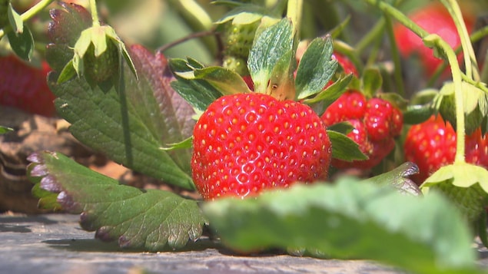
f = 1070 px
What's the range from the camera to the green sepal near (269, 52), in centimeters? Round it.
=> 29 cm
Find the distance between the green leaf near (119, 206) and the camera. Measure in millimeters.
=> 276 mm
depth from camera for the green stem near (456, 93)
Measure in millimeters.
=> 295 mm
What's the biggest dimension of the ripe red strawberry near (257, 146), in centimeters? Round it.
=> 3 cm
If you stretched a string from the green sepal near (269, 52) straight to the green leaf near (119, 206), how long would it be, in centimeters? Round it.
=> 6 cm
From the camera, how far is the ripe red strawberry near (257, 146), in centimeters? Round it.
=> 27 cm
